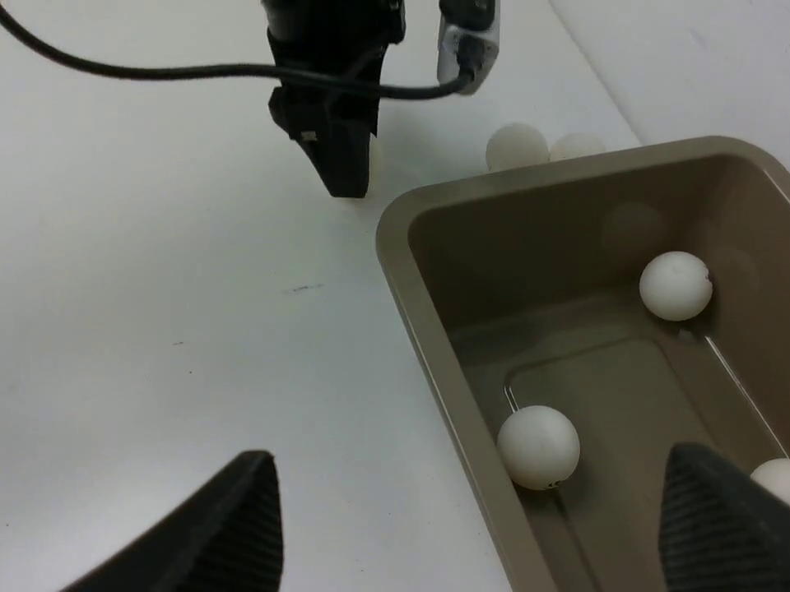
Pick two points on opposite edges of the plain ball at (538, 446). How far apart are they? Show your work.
Real size ≈ 3.9 cm
Edges: (520, 409), (558, 484)
Size in pixels = √((558 − 520)² + (484 − 409)²) = 84 px
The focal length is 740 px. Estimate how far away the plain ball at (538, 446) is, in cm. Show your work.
Distance from the camera = focal length × real size ÷ size in pixels = 740 × 3.9 ÷ 84 = 34.4 cm
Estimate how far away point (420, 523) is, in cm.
35.1
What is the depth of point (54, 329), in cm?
37.6
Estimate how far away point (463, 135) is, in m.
0.508
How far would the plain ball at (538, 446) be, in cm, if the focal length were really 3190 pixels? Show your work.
Distance from the camera = focal length × real size ÷ size in pixels = 3190 × 3.9 ÷ 84 = 148.1 cm
